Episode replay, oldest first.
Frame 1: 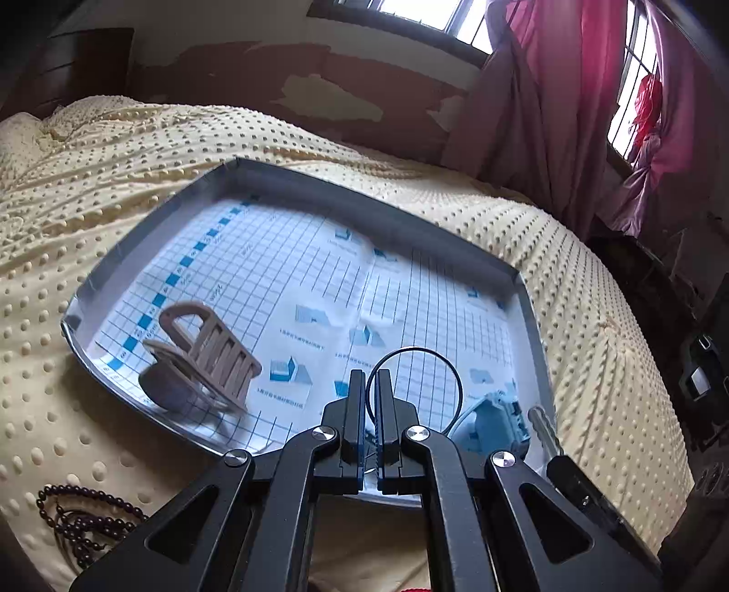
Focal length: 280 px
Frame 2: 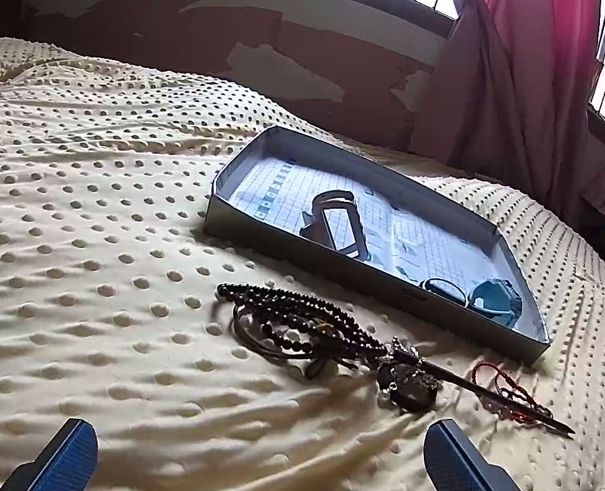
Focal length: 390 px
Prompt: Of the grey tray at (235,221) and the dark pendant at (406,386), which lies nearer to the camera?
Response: the dark pendant

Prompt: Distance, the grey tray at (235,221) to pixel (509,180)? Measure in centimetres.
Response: 118 centimetres

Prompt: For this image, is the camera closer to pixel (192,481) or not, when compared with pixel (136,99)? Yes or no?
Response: yes

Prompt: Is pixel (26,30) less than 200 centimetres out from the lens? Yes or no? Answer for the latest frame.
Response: yes

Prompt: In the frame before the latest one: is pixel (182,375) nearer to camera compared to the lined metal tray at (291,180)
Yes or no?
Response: yes

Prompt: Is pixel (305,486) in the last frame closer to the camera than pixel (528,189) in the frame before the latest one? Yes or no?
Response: yes

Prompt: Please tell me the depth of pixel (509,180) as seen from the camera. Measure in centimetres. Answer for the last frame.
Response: 119 centimetres

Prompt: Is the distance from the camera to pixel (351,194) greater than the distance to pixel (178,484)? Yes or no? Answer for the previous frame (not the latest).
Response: yes

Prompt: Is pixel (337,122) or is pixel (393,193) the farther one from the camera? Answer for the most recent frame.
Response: pixel (337,122)

